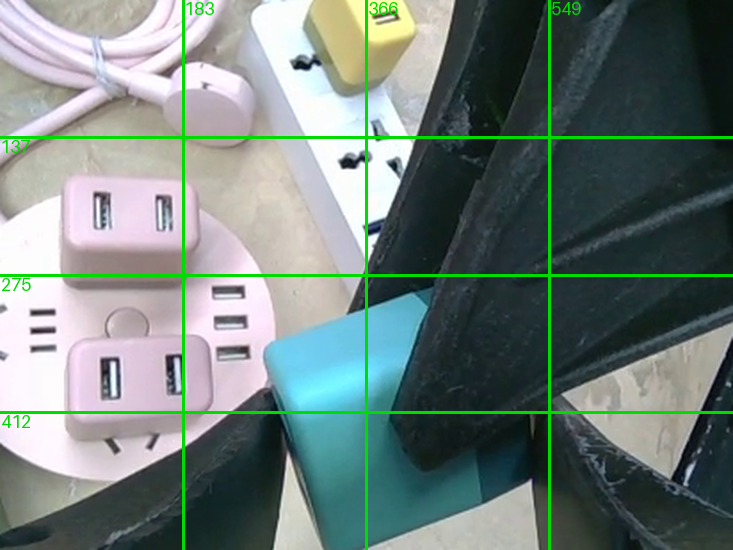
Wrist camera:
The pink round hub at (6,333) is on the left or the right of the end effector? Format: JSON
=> {"value": "left"}
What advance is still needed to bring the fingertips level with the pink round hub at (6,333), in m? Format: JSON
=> {"value_m": 0.063}
